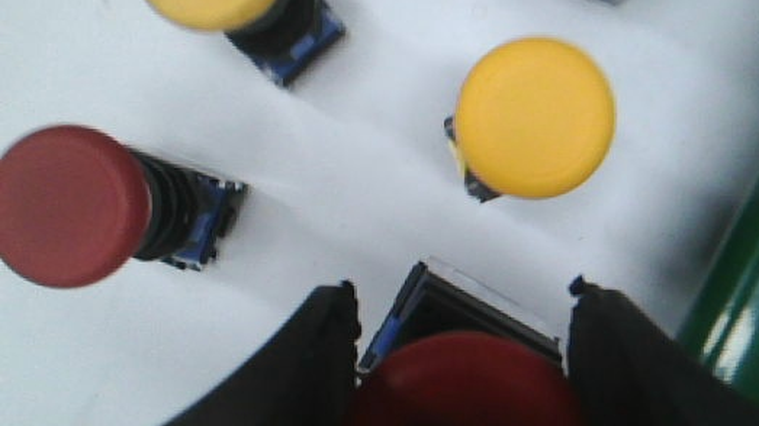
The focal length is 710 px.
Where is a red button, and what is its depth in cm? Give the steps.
Pixel: (76, 205)
Edges: (75, 126), (75, 286)
Size in the image = 286 − 126 = 160 px
Real size ≈ 3.7 cm
Depth = focal length × real size ÷ size in the image = 710 × 3.7 ÷ 160 = 16.4 cm
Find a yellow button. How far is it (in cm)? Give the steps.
Pixel: (537, 112)
Edges: (454, 118), (614, 118)
Size in the image = 614 − 454 = 160 px
Real size ≈ 3.8 cm
Depth = focal length × real size ÷ size in the image = 710 × 3.8 ÷ 160 = 16.9 cm
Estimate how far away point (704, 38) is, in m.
0.244
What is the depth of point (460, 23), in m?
0.244
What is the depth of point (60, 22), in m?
0.244
